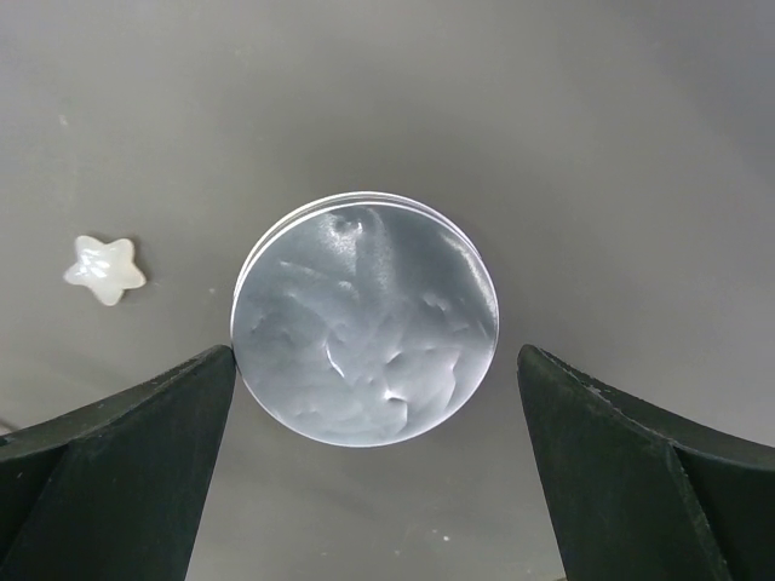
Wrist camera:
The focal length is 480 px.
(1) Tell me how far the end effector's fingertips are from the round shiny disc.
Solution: My estimate: 1.6 centimeters.
